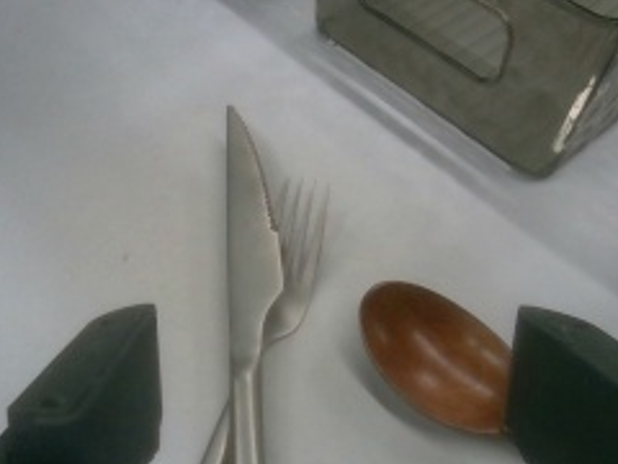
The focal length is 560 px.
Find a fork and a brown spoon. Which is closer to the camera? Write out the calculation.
Fork: at (299, 222), depth ≈ 24.0 cm
Brown spoon: at (441, 357), depth ≈ 18.6 cm
Compare the depths: 18.6 < 24.0
Answer: brown spoon
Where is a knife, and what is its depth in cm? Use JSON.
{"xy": [253, 269], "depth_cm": 20.9}
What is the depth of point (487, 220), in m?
0.237
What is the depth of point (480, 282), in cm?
22.2
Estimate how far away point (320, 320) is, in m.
0.216
